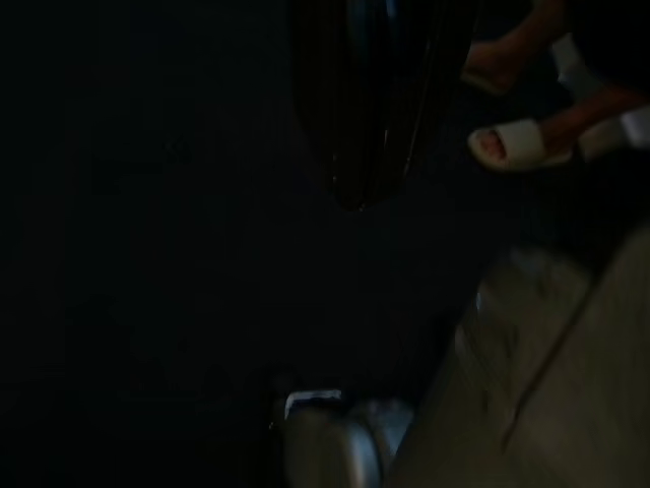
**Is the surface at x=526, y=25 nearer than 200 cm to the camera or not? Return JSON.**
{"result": true}

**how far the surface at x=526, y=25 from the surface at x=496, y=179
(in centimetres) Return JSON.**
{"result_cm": 31.8}

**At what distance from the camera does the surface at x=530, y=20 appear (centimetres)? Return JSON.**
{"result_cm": 82.3}

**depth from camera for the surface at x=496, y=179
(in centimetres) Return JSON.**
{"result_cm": 87.3}

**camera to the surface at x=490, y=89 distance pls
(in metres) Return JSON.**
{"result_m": 0.931}

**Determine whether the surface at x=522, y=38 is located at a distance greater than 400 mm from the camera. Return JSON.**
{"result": true}

